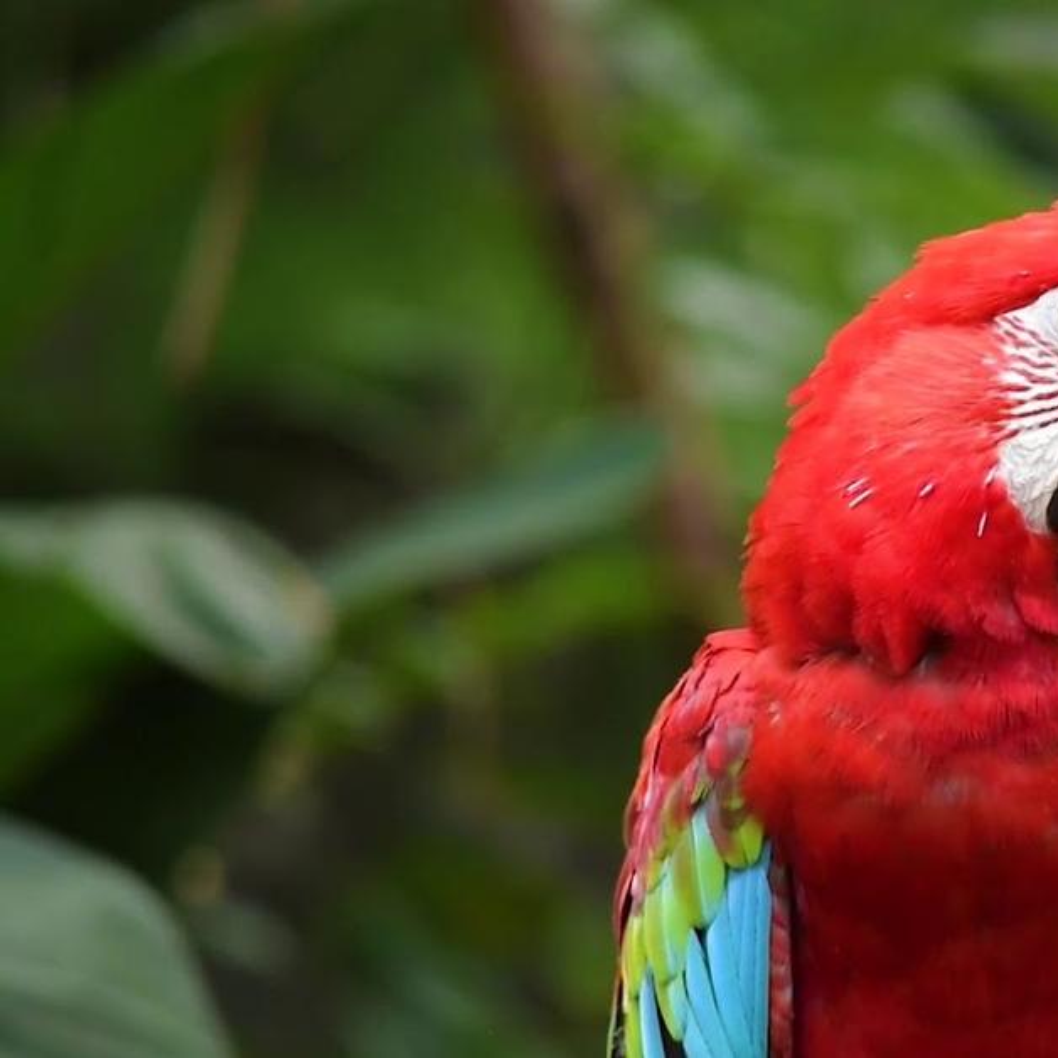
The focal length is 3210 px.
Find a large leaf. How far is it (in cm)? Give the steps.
Pixel: (504, 514)
Edge pixels: (331, 587), (661, 450)
Size in the image = √((661 − 331)² + (587 − 450)²) = 357 px
Real size ≈ 15.0 cm
Distance = focal length × real size / size in the image = 3210 × 15.0 / 357 = 134.9 cm
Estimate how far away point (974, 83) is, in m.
1.55
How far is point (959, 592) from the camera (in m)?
0.83
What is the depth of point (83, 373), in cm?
183.5
